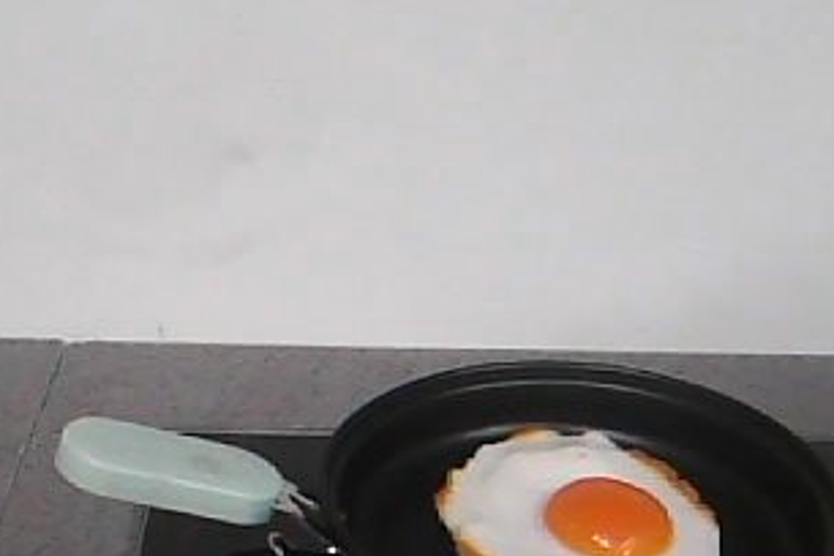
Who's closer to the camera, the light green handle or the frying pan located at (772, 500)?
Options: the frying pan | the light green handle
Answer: the light green handle
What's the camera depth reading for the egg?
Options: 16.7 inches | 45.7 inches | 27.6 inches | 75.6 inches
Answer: 16.7 inches
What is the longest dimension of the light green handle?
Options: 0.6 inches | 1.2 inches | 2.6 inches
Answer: 2.6 inches
